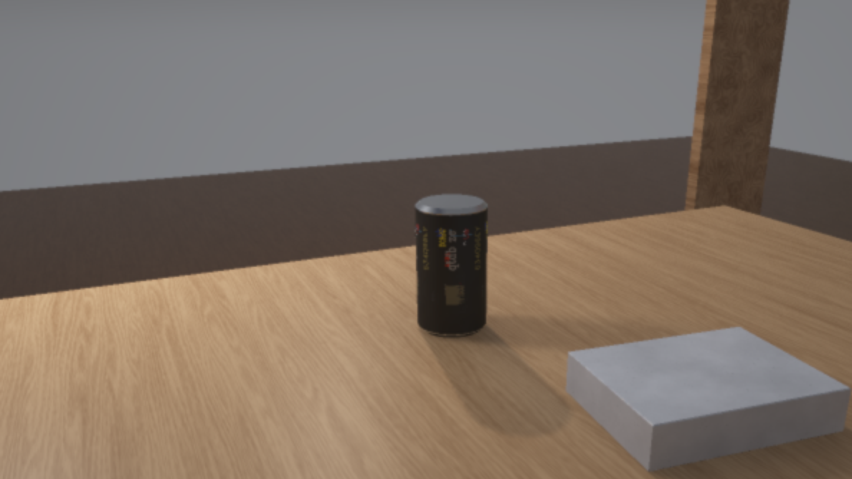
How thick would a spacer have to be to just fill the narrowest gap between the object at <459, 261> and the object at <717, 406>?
approximately 13.1 cm
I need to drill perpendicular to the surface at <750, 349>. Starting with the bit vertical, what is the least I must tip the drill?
approximately 0°
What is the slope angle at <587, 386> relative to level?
approximately 90°
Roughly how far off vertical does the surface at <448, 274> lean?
approximately 0°
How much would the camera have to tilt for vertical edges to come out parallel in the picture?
approximately 16°
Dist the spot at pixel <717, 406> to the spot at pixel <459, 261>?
approximately 26.1 cm
